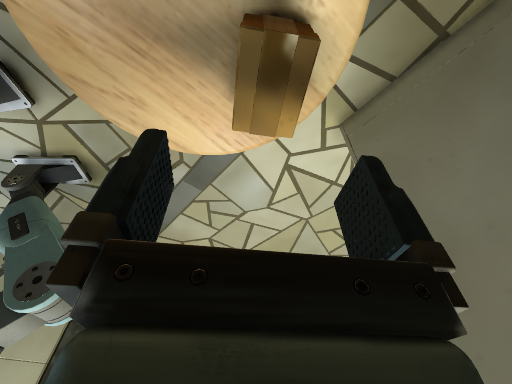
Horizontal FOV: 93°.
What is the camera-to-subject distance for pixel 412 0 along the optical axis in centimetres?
54.1

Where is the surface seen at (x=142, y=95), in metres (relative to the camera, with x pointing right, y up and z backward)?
(-0.114, 0.097, -0.244)

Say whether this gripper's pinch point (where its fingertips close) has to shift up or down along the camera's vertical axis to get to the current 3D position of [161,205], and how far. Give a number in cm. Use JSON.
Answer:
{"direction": "down", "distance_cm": 1.8}

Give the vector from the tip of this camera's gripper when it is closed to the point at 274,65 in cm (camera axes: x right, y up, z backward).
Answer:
(1.0, 8.2, -4.7)

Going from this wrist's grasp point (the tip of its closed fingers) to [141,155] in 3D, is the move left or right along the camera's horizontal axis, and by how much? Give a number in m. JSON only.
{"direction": "left", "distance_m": 0.049}

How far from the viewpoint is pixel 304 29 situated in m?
0.181

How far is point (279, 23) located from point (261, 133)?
8.3 cm

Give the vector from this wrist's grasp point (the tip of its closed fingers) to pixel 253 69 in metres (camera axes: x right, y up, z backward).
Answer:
(-0.005, 0.080, -0.050)

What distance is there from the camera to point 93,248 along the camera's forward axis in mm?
69

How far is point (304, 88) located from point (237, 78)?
0.053m

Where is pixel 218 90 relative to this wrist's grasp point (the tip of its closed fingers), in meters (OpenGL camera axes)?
(-0.040, 0.089, -0.109)

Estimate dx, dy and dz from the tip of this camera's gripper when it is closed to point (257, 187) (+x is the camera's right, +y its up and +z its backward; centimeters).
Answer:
(0.3, 0.7, -83.9)

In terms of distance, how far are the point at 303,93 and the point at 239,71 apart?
0.053m

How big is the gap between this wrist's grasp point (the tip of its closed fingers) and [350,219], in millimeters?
53

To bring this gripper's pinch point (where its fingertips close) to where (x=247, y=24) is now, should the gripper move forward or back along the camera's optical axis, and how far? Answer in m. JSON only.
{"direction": "forward", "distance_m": 0.033}

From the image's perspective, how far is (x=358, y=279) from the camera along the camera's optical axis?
0.219ft

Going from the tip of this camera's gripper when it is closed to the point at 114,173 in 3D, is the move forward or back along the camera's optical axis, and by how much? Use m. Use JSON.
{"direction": "back", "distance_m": 0.043}

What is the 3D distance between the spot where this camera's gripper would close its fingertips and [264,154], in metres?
0.731

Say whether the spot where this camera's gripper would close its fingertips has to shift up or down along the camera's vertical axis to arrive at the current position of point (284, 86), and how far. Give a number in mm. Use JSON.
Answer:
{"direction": "up", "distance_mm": 71}

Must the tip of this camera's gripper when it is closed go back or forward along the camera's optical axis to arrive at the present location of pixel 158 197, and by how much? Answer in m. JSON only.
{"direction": "back", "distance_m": 0.022}
